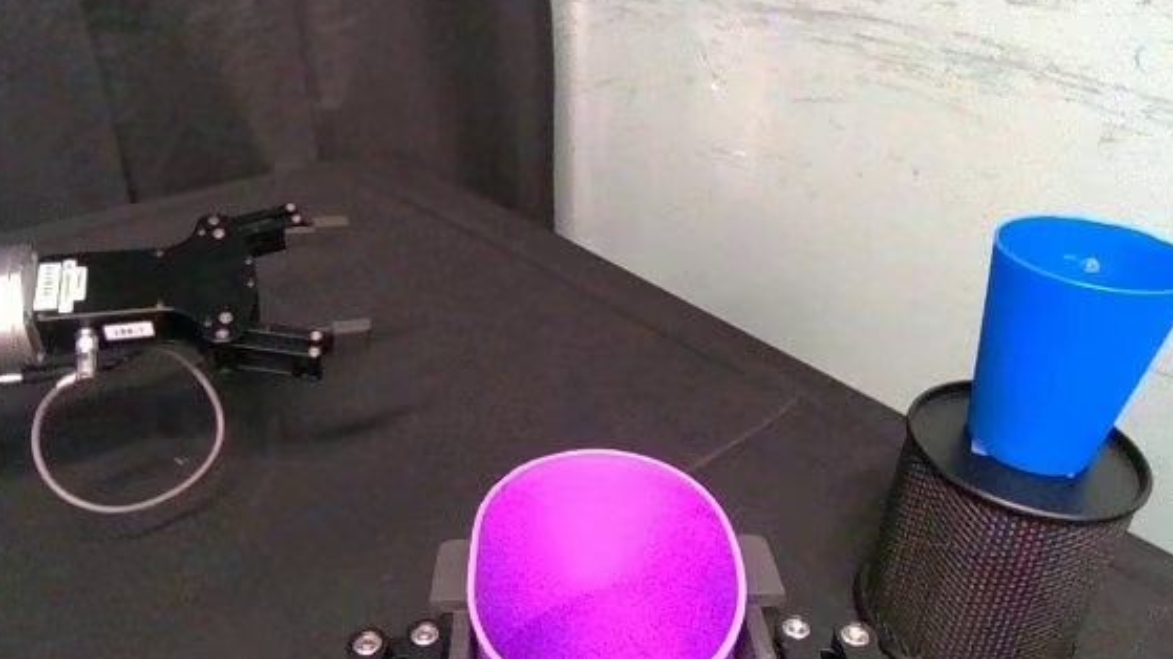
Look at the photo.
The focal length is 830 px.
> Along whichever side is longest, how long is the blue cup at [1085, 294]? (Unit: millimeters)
About 94 millimeters.
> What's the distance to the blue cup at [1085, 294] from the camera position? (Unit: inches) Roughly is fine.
About 10 inches.
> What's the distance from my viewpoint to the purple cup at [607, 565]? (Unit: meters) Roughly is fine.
About 0.17 meters.
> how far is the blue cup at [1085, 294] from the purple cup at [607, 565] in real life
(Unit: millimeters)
About 188 millimeters.
